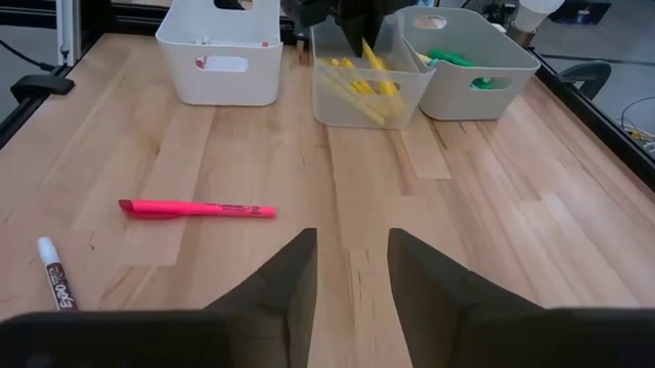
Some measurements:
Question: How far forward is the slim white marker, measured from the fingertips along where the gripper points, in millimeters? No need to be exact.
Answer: 96 millimetres

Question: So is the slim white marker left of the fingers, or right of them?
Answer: left

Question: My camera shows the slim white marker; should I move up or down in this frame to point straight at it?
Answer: down

